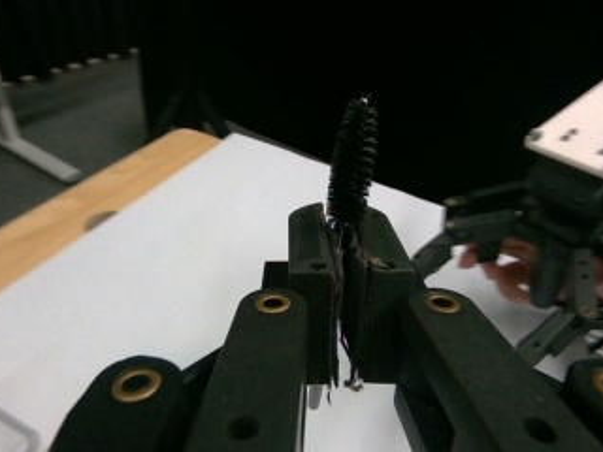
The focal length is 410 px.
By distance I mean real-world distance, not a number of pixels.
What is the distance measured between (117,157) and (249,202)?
1305mm

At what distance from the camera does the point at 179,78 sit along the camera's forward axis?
1398mm

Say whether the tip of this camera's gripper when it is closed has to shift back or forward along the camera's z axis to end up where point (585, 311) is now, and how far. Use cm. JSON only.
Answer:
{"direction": "forward", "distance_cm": 11.6}

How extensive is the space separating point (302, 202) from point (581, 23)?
66.2cm

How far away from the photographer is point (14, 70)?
6.145 ft

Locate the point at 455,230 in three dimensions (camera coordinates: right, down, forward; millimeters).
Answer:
(105, 3, 282)

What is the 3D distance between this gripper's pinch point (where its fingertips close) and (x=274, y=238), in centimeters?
34.8

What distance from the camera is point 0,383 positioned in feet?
0.956

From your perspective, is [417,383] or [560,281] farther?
[560,281]

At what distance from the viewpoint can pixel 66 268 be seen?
0.381 m

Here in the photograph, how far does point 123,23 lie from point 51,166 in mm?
1276

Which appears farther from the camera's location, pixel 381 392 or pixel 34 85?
pixel 34 85

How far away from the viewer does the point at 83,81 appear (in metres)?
2.085

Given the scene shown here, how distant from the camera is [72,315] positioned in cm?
34.4

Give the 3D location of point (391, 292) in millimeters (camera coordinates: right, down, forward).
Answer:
(17, 13, 78)

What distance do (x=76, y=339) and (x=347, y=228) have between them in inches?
12.44

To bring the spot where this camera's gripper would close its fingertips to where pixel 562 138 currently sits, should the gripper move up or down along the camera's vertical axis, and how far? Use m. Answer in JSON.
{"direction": "up", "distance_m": 0.055}

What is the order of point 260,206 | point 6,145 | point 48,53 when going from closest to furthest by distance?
point 260,206, point 6,145, point 48,53

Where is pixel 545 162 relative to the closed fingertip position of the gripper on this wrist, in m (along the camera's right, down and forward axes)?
(0.133, -0.043, 0.126)

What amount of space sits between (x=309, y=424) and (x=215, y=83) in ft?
4.310

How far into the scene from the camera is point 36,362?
307 millimetres

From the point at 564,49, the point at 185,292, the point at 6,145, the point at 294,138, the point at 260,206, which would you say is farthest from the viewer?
the point at 6,145

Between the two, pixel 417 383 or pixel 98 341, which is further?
pixel 98 341

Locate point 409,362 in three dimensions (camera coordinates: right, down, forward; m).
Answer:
(0.020, 0.026, 0.077)

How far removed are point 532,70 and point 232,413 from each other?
97.4 cm

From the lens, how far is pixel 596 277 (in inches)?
9.85

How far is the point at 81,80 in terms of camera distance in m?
2.093
